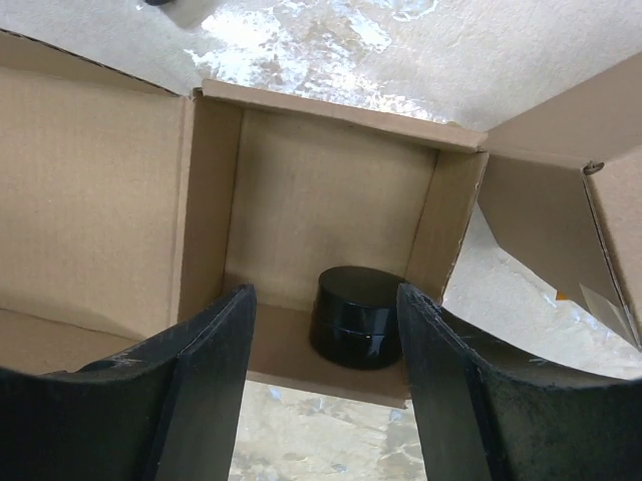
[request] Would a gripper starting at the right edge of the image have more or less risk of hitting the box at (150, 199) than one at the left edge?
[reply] Less.
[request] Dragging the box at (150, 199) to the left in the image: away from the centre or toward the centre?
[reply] Away from the centre.
